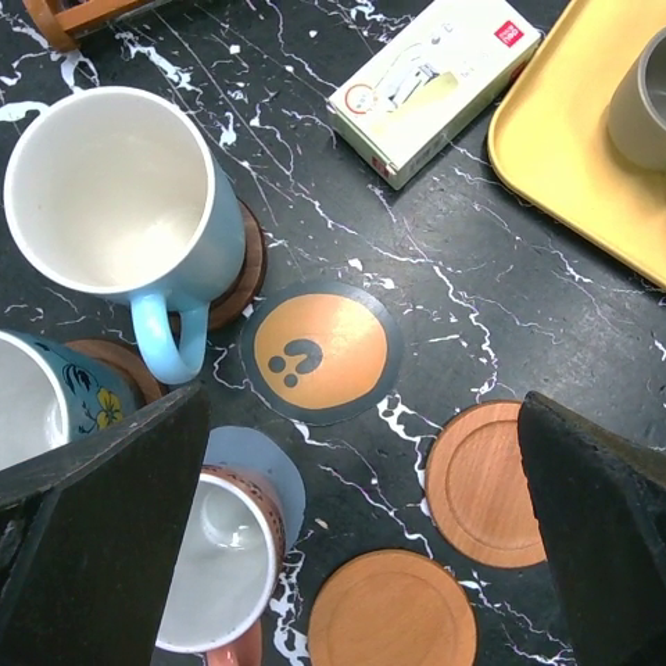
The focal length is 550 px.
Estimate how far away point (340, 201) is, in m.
0.32
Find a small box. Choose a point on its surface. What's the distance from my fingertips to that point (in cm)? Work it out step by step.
Where the fingertips would meet: pixel (360, 406), depth ≈ 14.9 cm
Small box: pixel (462, 52), depth ≈ 29.1 cm
Ahead = object depth − fingertip depth = 29.1 − 14.9 = 14.2 cm
Right of the fingertips ≈ 5.3 cm
Down from the fingertips ≈ -17.2 cm
Distance = √(ahead² + right² + down²) = √(14.2² + 5.3² + (-17.2)²) = 22.9 cm
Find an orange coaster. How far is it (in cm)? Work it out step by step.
Location: (477, 486)
Opposite edges: (467, 410), (492, 565)
Apparent span = √((492 − 467)² + (565 − 410)²) = 157 px
Physical span ≈ 8.4 cm
Distance from the camera = focal length × physical span / apparent span = 550 × 8.4 / 157 = 29.4 cm
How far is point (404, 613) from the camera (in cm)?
29.0
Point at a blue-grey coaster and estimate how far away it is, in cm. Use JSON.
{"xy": [233, 447], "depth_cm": 30.3}
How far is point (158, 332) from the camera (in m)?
0.21
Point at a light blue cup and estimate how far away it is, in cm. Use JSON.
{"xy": [122, 211], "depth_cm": 27.4}
